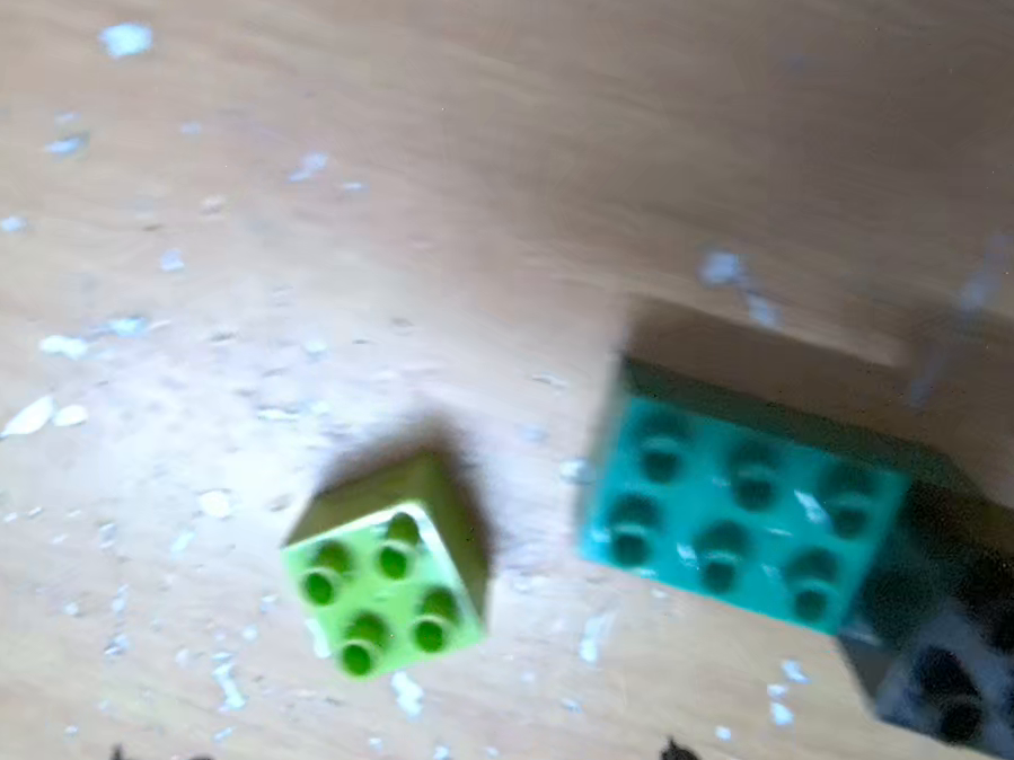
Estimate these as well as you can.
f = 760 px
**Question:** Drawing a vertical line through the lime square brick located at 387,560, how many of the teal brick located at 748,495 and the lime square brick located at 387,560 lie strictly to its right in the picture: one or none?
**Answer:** one

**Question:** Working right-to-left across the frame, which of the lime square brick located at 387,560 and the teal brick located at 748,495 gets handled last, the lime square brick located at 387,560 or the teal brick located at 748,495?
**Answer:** the lime square brick

